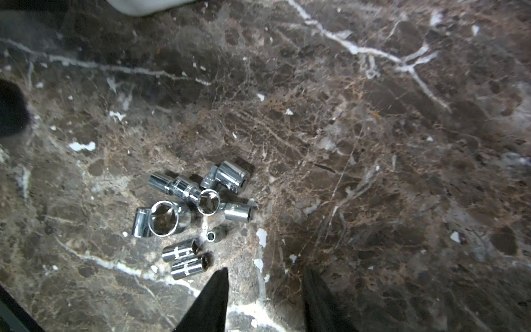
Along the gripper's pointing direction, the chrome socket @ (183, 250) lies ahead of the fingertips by 40 mm.
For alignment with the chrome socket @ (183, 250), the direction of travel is left.
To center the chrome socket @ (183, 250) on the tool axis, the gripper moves 62 mm to the left and 29 mm down.
